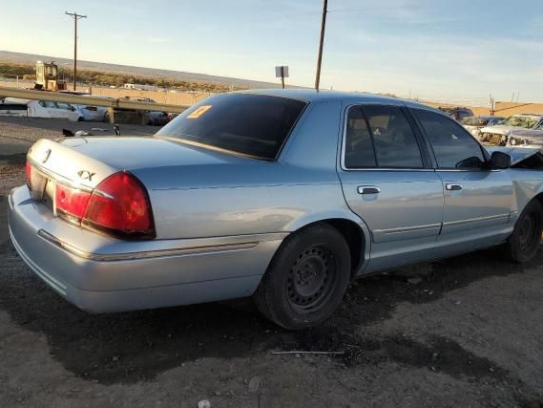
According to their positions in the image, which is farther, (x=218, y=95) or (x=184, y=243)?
(x=218, y=95)

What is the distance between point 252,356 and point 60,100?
678 inches

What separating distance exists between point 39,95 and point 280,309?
1839cm

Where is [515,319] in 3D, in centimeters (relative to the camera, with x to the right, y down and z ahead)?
(188, 89, 389)

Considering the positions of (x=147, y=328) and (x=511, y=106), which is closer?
(x=147, y=328)

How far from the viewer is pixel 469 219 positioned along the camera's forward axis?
4349mm

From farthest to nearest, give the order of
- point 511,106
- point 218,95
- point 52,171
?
1. point 511,106
2. point 218,95
3. point 52,171

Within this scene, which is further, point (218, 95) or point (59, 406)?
point (218, 95)

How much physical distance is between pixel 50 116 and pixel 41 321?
66.7ft

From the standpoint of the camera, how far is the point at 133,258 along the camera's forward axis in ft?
8.34

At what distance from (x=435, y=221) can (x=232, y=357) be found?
6.52ft

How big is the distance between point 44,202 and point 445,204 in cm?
292

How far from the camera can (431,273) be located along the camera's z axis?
4824 mm

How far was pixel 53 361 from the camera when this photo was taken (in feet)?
9.22

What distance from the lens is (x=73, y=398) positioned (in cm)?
249

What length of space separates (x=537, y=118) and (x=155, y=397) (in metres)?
18.4

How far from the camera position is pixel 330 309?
3489 mm

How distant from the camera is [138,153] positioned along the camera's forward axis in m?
2.94

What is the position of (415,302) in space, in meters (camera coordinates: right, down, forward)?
(1.16, 0.79, 4.08)

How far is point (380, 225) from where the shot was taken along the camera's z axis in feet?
11.8

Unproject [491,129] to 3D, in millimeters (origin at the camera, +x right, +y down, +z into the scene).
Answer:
(6629, -2237, 15261)

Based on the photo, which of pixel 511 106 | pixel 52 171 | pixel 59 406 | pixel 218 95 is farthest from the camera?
pixel 511 106

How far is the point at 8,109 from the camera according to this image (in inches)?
822
